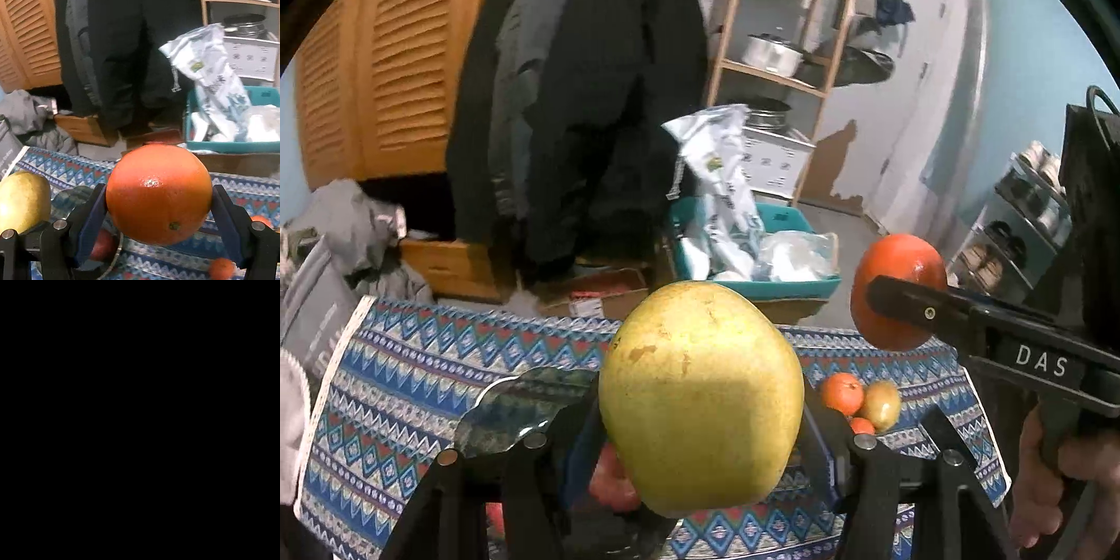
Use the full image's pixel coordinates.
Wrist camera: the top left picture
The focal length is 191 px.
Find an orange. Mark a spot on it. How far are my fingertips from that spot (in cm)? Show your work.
Where the fingertips would meet: at (160, 192), depth ≈ 12.9 cm
Orange: at (159, 193), depth ≈ 9.1 cm
Ahead = object depth - fingertip depth = 9.1 - 12.9 = -3.8 cm
Right of the fingertips ≈ -0.1 cm
Down from the fingertips ≈ -1.0 cm
Total distance = √(ahead² + right² + down²) = √((-3.8)² + (-0.1)² + (-1.0)²) = 3.9 cm
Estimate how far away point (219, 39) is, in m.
0.522
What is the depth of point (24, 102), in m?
0.766
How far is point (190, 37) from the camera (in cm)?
47.0
